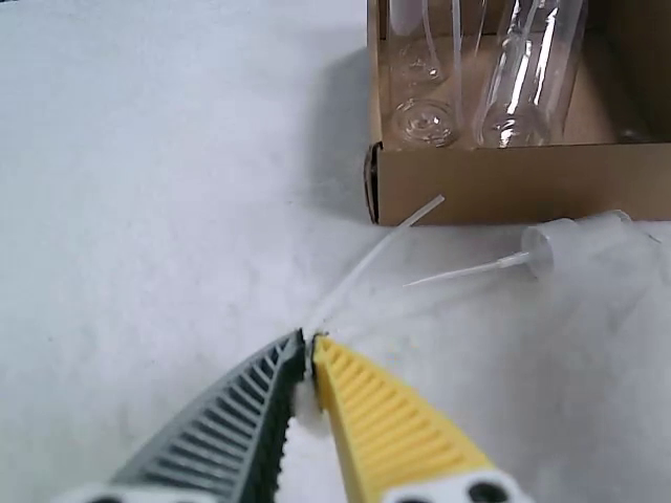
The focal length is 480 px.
**Identify whichever of the spot at pixel (349,129) and the spot at pixel (421,332) lies farther from the camera.**
The spot at pixel (349,129)

**How far is the spot at pixel (563,314) from me, looking through this camera in millimetres?**
207 millimetres

**Tell me: the spot at pixel (339,104) or the spot at pixel (42,435), which is nearer the camera?**
The spot at pixel (42,435)

**What distance separates the spot at pixel (558,345) from the camera in millimetres?**
201 millimetres

